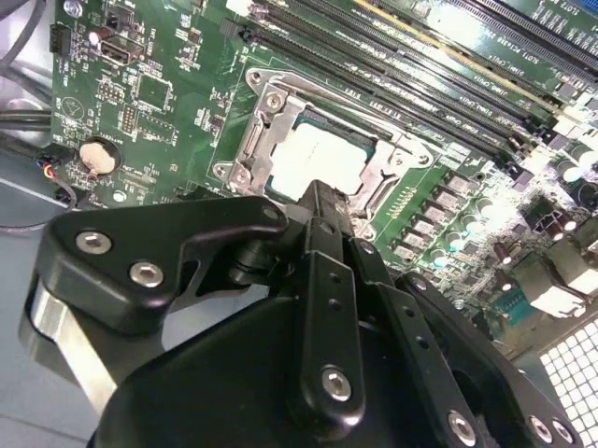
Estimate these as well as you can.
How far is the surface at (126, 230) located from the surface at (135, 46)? Around 137 mm.
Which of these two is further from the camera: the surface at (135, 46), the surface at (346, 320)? The surface at (135, 46).
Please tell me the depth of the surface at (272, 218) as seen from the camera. Around 109 mm.
